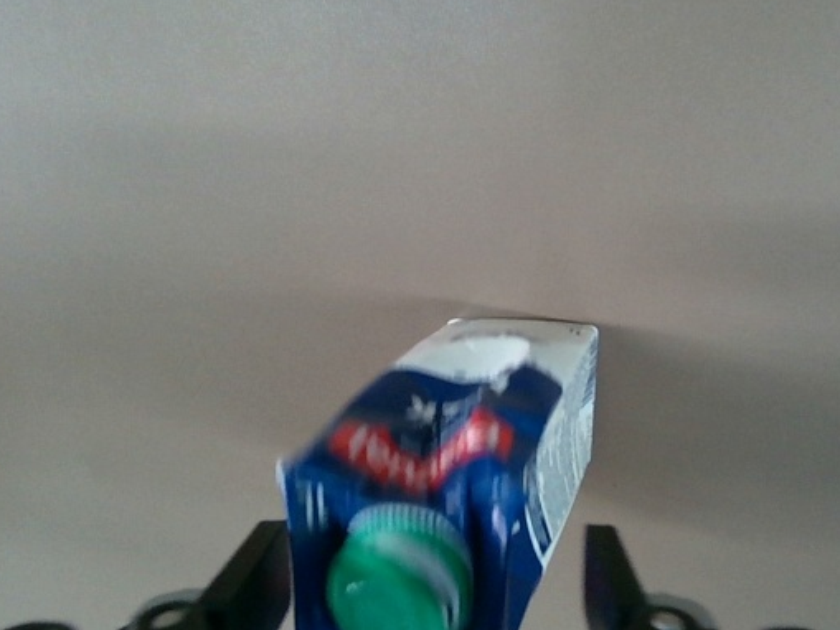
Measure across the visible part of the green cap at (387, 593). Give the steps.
True span: about 3.0 cm
Edge pixels: (328, 582), (468, 610)
Span in the image = sqrt((468 - 328)^2 + (610 - 582)^2) = 143 px
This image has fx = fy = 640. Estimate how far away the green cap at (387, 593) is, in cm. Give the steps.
Depth = focal length * true span / span in the image = 640 * 3.0 / 143 = 13.4 cm
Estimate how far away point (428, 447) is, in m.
0.155
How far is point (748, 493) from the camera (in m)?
0.315
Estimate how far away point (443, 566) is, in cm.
13.3
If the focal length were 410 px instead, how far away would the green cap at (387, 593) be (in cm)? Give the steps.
Depth = focal length * true span / span in the image = 410 * 3.0 / 143 = 8.6 cm
